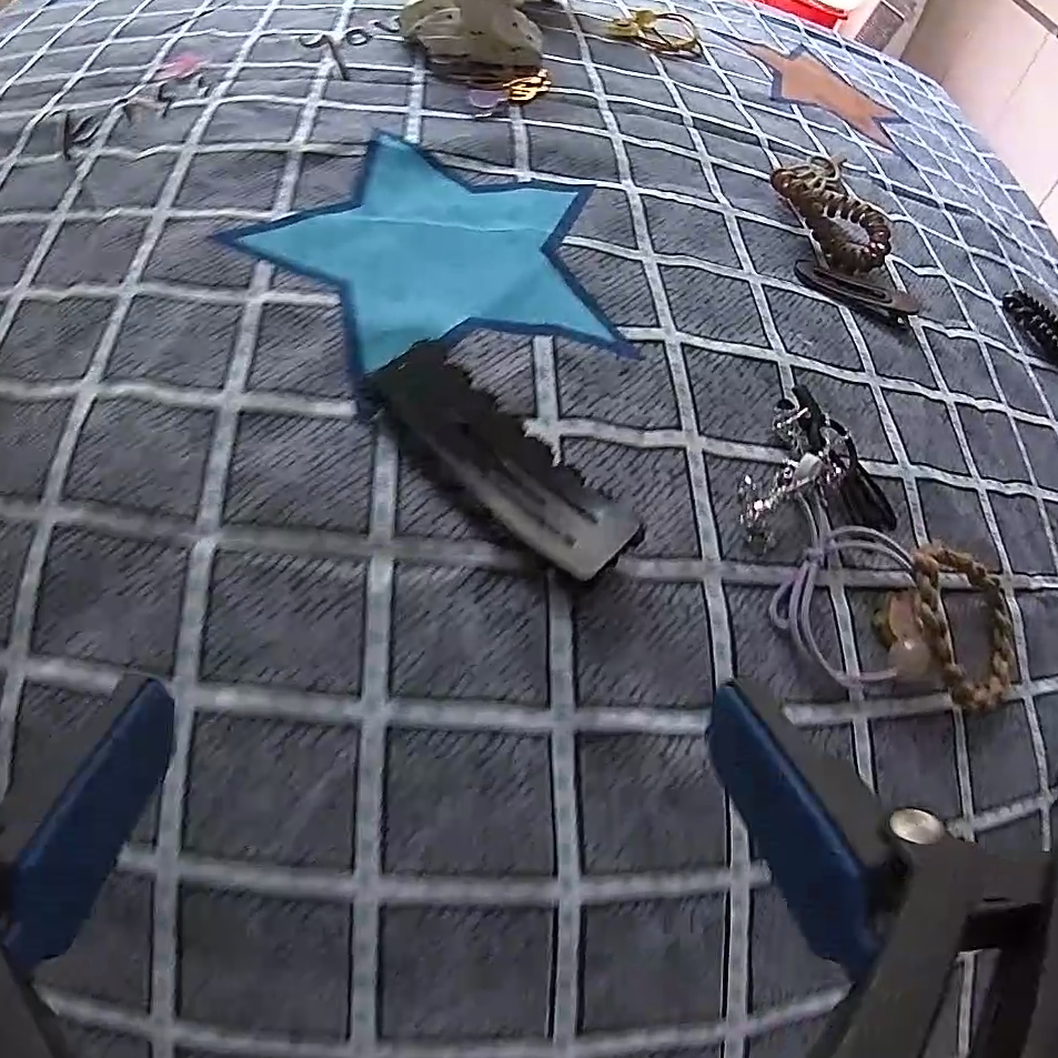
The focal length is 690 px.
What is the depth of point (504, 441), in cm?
17.5
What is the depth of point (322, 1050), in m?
0.11
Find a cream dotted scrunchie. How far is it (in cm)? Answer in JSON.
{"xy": [472, 2], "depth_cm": 25.6}
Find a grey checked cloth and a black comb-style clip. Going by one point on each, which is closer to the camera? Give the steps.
Grey checked cloth: pixel (389, 840), depth ≈ 13.0 cm
Black comb-style clip: pixel (505, 469), depth ≈ 17.1 cm
Compare the depths: 13.0 < 17.1
Closer to the camera: grey checked cloth
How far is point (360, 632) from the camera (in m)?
0.15
